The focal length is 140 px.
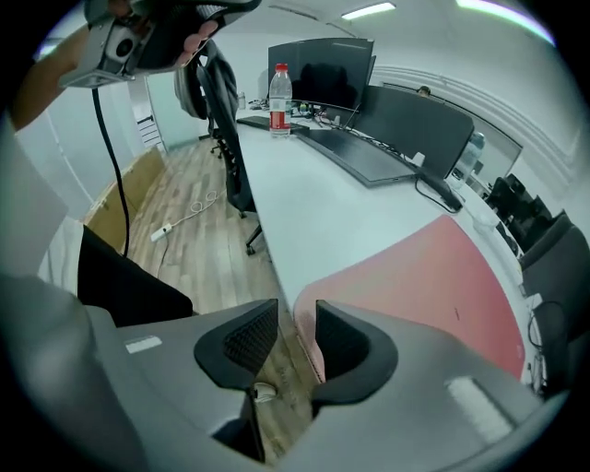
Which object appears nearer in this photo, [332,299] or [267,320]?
[267,320]

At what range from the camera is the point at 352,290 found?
12.6cm

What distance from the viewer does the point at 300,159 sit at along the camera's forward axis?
0.30 m

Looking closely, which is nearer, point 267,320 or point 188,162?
point 267,320

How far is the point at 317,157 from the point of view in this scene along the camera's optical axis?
1.036 ft

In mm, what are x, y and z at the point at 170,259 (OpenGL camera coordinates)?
(-1014, -213, -869)

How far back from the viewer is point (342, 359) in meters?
0.07

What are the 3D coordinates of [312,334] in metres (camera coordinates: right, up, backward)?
(0.013, -0.082, -0.097)

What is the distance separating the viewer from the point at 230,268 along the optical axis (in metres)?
0.89

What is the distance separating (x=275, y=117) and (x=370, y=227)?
0.40 m

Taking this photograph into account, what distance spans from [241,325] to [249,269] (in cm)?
90.9

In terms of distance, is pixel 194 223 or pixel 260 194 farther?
pixel 194 223

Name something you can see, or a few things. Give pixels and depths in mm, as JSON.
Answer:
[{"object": "mat", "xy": [415, 277], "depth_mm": 137}]

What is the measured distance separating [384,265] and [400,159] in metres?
0.36

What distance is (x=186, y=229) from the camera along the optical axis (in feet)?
3.46

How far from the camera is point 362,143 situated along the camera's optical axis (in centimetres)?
38.2

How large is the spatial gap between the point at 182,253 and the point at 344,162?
4.042 ft

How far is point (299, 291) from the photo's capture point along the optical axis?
0.12 m
